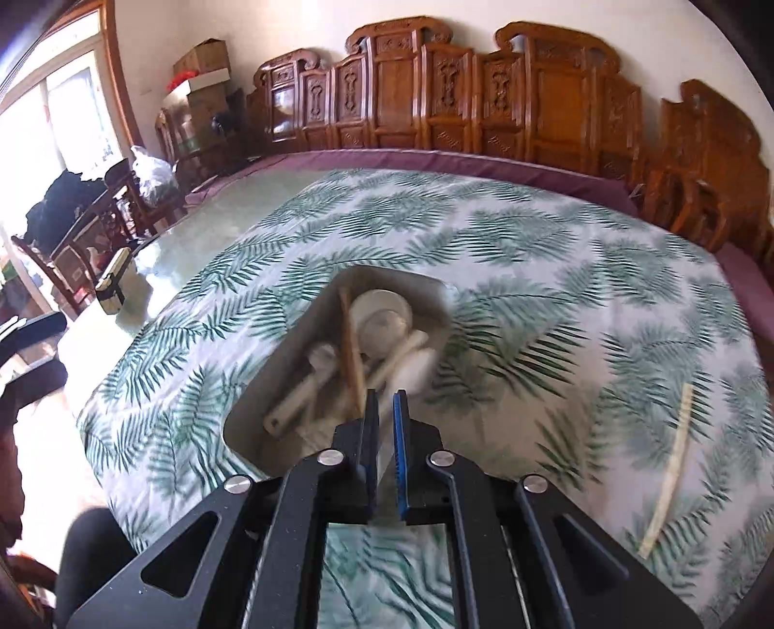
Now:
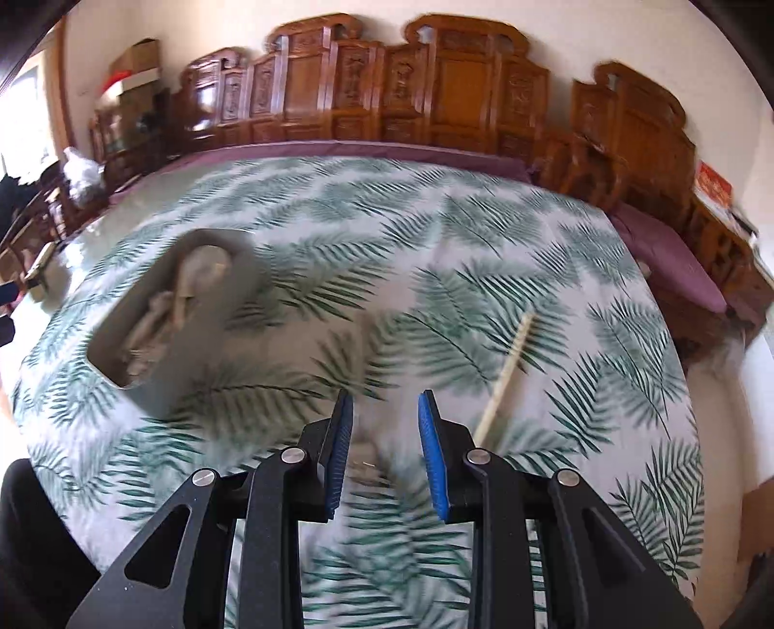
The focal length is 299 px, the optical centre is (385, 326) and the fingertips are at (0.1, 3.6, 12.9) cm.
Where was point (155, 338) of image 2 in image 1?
[329, 411]
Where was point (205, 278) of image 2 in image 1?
[381, 332]
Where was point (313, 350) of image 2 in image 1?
[534, 433]
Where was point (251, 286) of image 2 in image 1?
[443, 346]
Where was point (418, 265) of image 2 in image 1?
[602, 329]
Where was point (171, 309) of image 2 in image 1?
[347, 371]
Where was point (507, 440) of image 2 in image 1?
[677, 509]
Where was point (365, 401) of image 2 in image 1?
[587, 485]
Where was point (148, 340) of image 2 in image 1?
[315, 411]
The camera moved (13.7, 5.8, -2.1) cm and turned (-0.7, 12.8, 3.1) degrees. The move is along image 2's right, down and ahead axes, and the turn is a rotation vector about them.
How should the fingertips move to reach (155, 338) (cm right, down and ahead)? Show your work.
Same point in image 1: (329, 411)
Lens distortion: too large to triangulate
Estimated depth ≈ 23.1 cm
Right of the camera ≈ -22.7 cm
Down from the camera ≈ 1.2 cm
From the fingertips = (right, down, depth) - fingertips = (-22.7, 1.2, 23.1) - (0.1, 3.6, 12.9) = (-22.8, -2.4, 10.2) cm
Would closing now pinch that exact spot? no
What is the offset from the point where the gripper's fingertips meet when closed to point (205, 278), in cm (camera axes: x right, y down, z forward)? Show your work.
Same point in image 1: (381, 332)
Lens distortion: too large to triangulate
Estimated depth ≈ 28.3 cm
Right of the camera ≈ -19.8 cm
Down from the camera ≈ -5.3 cm
From the fingertips = (right, down, depth) - fingertips = (-19.8, -5.3, 28.3) - (0.1, 3.6, 12.9) = (-19.9, -8.9, 15.4) cm
Would closing now pinch that exact spot? no
